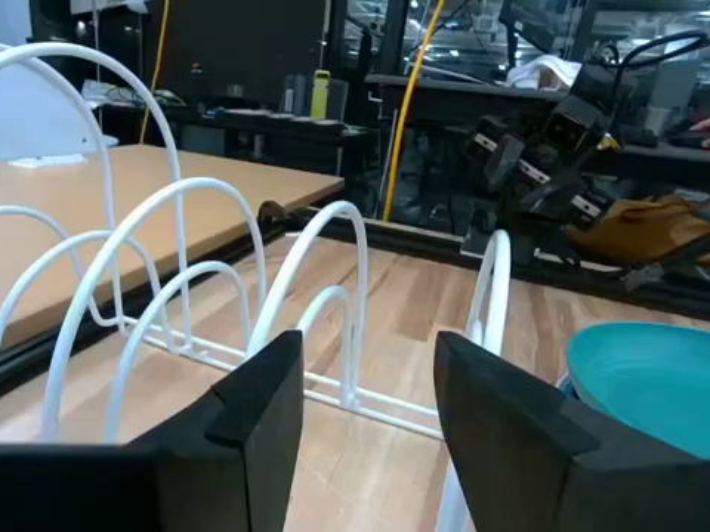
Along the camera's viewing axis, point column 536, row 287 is 0.718 m out.
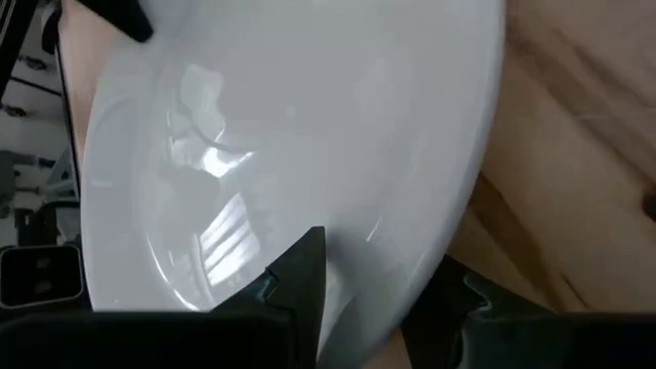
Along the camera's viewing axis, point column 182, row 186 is 0.188 m out.
